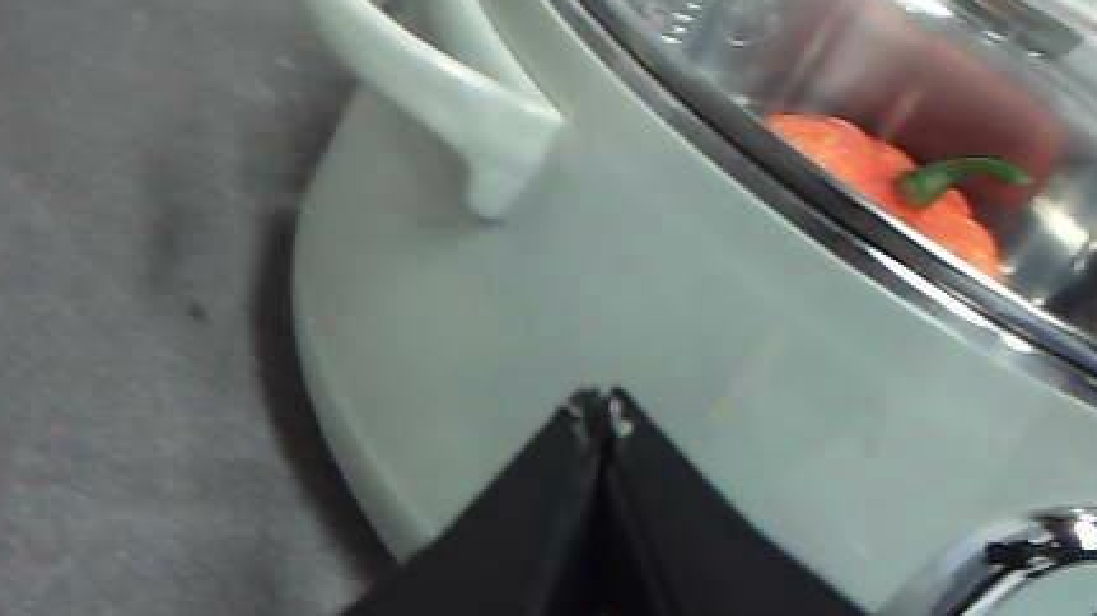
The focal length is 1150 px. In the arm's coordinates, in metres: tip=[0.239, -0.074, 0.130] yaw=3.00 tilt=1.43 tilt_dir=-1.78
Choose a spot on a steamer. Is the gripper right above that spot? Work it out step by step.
Steamer: at (604, 324)
Where the gripper would land: below the image
Gap right in the image ≈ 0.013 m
Gap up in the image ≈ 0.057 m
Image right, in the arm's axes = (cos(yaw), sin(yaw)) = (cos(3.00), sin(3.00)) = (-0.990, 0.141)
Image up, in the arm's axes = (-sin(yaw), cos(yaw)) = (-0.141, -0.990)
Move = gap right × image right + gap up × image up = 0.013 × (-0.990, 0.141) + 0.057 × (-0.141, -0.990) = (-0.021, -0.055) m
New position = tip + move = (0.239, -0.074) + (-0.021, -0.055) = (0.218, -0.129) m
Distance to move = √((-0.021)² + (-0.055)²) = 0.059 m
Lined up (within 0.02 m)? 0.059 ≥ 0.02, so no
